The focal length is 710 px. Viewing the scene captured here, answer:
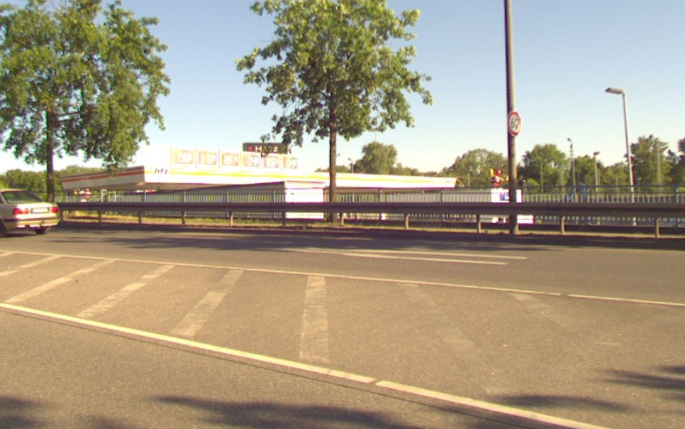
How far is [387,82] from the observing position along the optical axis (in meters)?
19.8

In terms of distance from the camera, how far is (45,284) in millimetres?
10646

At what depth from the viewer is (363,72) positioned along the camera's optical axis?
1875cm

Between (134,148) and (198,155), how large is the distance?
13.9 m

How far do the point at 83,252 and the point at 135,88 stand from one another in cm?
1288

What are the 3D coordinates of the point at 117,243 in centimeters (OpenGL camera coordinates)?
(-595, -75, -1853)

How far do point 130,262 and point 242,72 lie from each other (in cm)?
699

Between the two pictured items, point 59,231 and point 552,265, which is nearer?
point 552,265

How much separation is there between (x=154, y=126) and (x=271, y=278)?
64.6ft

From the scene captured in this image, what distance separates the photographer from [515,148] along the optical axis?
55.5 feet

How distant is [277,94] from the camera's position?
63.4 ft

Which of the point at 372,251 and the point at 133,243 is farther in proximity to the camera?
the point at 133,243

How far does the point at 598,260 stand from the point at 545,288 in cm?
378

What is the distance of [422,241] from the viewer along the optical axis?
17329mm

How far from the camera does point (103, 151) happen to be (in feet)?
95.7

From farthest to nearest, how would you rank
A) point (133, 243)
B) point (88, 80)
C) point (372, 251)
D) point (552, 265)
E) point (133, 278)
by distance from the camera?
point (88, 80)
point (133, 243)
point (372, 251)
point (552, 265)
point (133, 278)

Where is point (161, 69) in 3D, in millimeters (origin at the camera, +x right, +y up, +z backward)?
(-7205, 5580, -27535)

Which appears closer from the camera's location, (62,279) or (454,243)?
(62,279)

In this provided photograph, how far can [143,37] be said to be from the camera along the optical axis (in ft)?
89.5

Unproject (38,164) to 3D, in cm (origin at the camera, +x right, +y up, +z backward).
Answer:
(-1285, 204, -2934)

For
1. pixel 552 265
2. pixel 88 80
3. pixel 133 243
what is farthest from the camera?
pixel 88 80

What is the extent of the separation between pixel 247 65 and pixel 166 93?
11.2 m

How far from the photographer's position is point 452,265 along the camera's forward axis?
12500 mm
